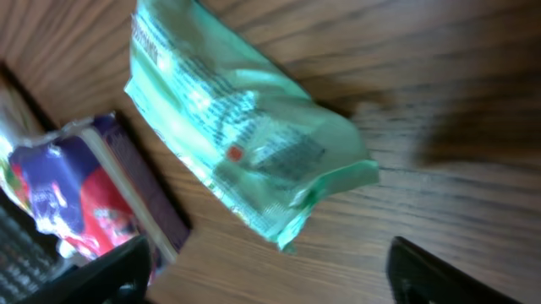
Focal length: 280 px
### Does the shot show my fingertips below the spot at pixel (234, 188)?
Yes.

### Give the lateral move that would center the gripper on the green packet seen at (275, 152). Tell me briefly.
Should be 0.3 centimetres to the right.

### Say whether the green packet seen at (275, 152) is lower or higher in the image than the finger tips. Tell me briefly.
In the image, the green packet seen at (275, 152) appears higher than the finger tips.

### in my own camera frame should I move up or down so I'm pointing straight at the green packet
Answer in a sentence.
Nudge it up.

